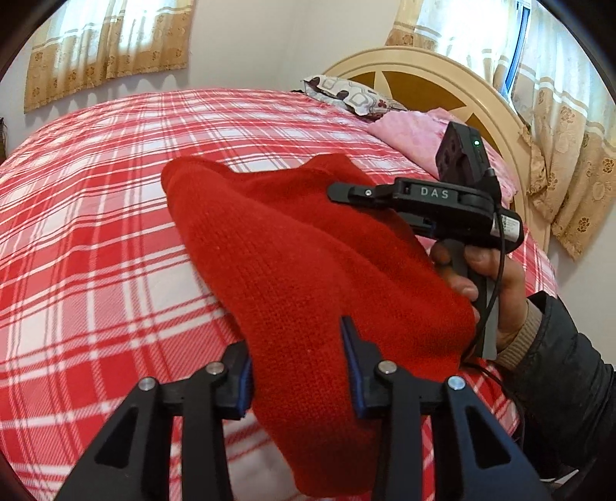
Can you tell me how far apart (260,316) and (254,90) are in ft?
4.290

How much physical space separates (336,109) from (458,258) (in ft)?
3.128

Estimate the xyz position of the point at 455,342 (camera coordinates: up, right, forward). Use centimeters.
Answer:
(-5.8, 11.1, 13.4)

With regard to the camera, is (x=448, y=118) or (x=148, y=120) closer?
(x=148, y=120)

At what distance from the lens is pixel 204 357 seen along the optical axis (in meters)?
0.148

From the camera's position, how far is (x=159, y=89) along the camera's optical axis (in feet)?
4.163

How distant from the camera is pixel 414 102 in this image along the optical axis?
0.918m

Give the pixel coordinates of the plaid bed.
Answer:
(96, 231)

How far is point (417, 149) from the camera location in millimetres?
612

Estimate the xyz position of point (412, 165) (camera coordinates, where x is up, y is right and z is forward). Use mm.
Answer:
(280, 326, 584)

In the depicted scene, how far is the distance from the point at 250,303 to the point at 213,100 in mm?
891

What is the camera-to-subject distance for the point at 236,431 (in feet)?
0.377

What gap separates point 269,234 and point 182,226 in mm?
71

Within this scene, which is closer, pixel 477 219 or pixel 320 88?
pixel 477 219

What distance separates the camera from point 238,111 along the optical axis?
1.934 ft

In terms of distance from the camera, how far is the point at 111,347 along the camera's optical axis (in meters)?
0.126

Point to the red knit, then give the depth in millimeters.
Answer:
(308, 278), 117 millimeters

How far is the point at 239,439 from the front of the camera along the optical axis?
111mm

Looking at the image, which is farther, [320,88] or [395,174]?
[320,88]
